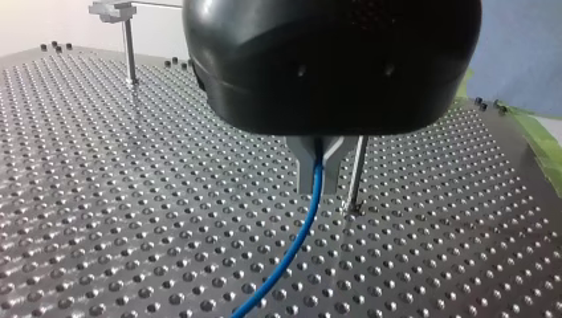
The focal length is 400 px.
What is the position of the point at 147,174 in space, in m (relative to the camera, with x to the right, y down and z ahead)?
(-0.128, 0.002, 0.374)

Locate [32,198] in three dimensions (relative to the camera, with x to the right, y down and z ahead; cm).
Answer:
(-20.4, 2.1, 32.7)

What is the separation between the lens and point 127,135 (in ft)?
1.454

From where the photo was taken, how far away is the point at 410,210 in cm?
35.9

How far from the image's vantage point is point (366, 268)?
284 millimetres

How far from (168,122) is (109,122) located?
2.62 inches

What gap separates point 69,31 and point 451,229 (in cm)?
128.9

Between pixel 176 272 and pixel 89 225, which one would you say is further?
pixel 89 225

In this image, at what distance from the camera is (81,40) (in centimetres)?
123.8

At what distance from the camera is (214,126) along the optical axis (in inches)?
19.09

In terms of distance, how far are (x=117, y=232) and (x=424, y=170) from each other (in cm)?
30.4

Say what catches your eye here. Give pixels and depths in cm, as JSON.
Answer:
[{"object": "thin post", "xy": [357, 174], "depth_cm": 33.6}]

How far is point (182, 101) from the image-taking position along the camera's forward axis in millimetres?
554

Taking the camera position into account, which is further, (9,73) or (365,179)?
(9,73)

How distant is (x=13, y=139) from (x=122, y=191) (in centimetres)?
16.2

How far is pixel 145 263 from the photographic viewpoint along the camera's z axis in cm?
27.2

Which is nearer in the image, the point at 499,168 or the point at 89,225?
the point at 89,225

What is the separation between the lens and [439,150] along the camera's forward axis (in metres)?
0.475
